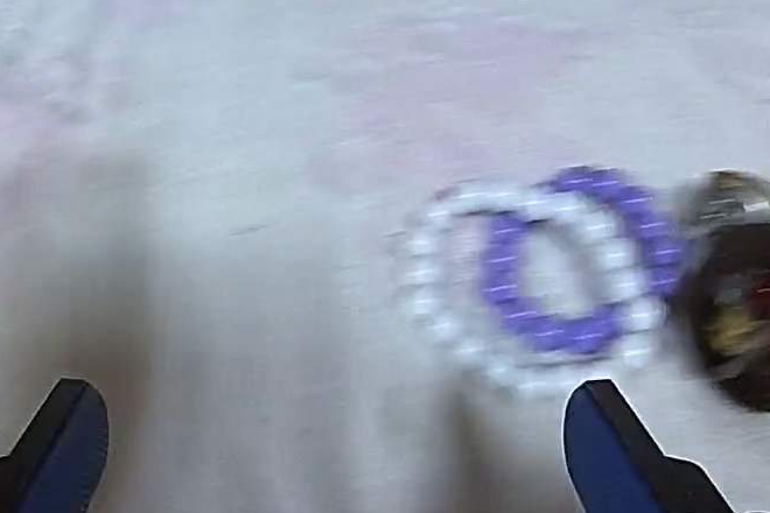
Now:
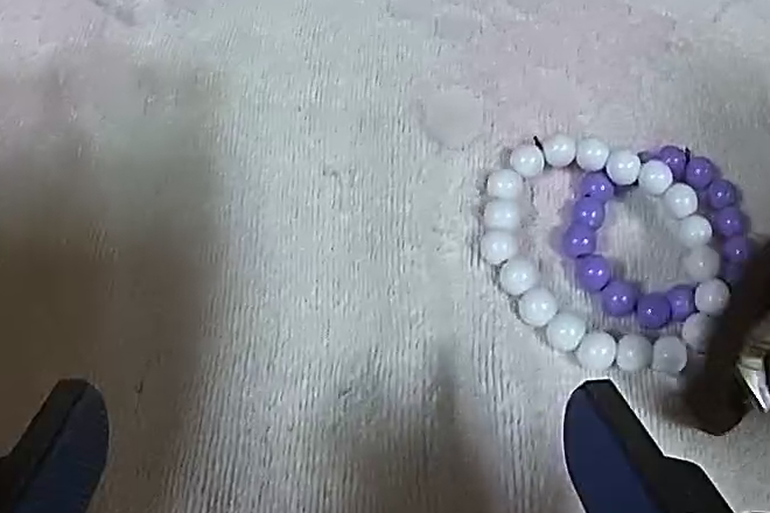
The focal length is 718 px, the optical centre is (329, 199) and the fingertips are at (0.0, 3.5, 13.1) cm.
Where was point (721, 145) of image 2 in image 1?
[624, 145]
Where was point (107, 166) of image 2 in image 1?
[63, 249]
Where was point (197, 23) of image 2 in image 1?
[137, 114]
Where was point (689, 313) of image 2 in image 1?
[619, 331]
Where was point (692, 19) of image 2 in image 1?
[600, 27]
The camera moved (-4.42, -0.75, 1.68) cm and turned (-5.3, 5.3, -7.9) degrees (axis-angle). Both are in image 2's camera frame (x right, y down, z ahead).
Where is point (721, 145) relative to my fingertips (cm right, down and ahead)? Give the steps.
In image 1: (624, 145)
Lens distortion: too large to triangulate
Depth by eye ≈ 19.5 cm
Right of the camera ≈ 12.0 cm
Down from the camera ≈ -1.7 cm
From the fingertips = (right, down, depth) - fingertips = (12.0, -1.7, 19.5) - (0.0, 3.5, 13.1) = (12.0, -5.2, 6.4) cm
Between the fingers? no
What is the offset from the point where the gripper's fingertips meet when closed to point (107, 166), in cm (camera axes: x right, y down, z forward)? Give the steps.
In image 1: (63, 249)
Lens distortion: too large to triangulate
Depth by eye ≈ 19.5 cm
Right of the camera ≈ -6.2 cm
Down from the camera ≈ -0.9 cm
From the fingertips = (right, down, depth) - fingertips = (-6.2, -0.9, 19.5) - (0.0, 3.5, 13.1) = (-6.2, -4.4, 6.4) cm
Between the fingers? no
